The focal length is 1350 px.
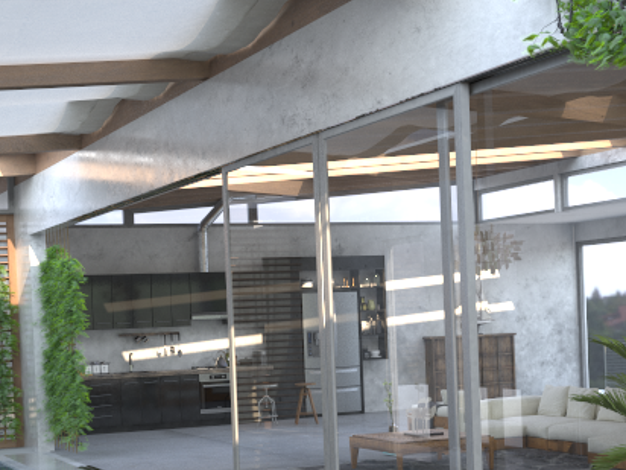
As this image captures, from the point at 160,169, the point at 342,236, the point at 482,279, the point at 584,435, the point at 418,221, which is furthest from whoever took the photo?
the point at 160,169

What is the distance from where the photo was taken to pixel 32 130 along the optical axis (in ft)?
43.9

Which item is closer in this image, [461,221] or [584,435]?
[584,435]

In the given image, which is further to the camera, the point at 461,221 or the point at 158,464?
the point at 158,464

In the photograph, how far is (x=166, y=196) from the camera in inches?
730

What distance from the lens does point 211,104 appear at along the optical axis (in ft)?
34.2

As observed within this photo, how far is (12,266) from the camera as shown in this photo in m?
17.8

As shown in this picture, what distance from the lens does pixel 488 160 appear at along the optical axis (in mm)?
6831

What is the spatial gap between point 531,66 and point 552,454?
1.83 metres

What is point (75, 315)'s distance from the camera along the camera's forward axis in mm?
15668

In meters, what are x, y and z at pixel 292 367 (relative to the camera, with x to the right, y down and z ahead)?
(-0.14, 0.89, 9.04)

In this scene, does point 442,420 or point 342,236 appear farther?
point 342,236

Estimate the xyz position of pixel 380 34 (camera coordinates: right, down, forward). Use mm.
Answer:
(382, -1126, 7725)

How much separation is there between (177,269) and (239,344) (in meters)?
10.6

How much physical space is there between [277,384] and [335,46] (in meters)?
2.42

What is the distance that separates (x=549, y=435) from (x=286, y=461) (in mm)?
3182

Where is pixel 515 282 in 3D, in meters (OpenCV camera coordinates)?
(0.99, 0.23, 6.60)

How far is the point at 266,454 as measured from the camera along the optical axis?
9516 mm

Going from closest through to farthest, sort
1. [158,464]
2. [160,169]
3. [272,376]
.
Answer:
1. [272,376]
2. [160,169]
3. [158,464]

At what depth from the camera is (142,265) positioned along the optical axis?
2026 cm

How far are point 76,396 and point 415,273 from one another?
29.7 feet

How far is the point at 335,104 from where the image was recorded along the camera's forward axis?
8.31 m

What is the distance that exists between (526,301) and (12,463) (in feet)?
35.5
